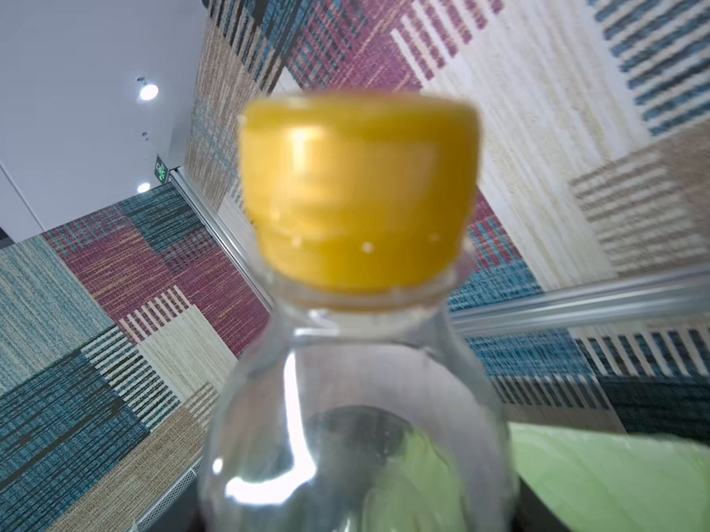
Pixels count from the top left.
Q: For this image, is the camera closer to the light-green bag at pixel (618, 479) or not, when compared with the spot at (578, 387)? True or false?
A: True.
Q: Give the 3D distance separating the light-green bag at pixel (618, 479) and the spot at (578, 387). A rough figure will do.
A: The real-world distance between the light-green bag at pixel (618, 479) and the spot at (578, 387) is approximately 17 centimeters.
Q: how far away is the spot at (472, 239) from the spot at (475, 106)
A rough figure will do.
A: A string stretched from the spot at (475, 106) to the spot at (472, 239) would measure 16 centimeters.
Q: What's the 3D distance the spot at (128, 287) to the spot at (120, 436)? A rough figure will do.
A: The distance separating the spot at (128, 287) and the spot at (120, 436) is roughly 28 centimeters.
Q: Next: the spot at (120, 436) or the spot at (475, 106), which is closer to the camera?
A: Between the spot at (120, 436) and the spot at (475, 106), the one that comes first in depth is the spot at (475, 106).
